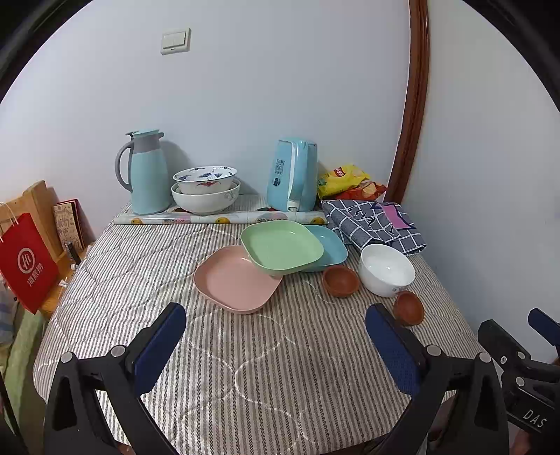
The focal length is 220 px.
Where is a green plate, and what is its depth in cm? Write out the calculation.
Pixel: (282, 247)
Edges: (249, 254), (317, 237)
Apparent size = sqrt((317 - 249)**2 + (254 - 237)**2) = 70 px
True size ~ 13.7 cm
Depth = focal length * true size / apparent size = 220 * 13.7 / 70 = 43.1 cm
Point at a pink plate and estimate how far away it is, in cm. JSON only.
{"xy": [234, 280], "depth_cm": 38.7}
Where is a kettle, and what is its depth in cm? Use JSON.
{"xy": [294, 175], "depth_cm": 48.5}
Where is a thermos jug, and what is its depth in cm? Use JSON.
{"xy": [148, 173], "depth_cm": 48.5}
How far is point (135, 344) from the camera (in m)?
0.065
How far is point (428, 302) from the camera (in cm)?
37.4
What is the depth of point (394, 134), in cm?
64.0
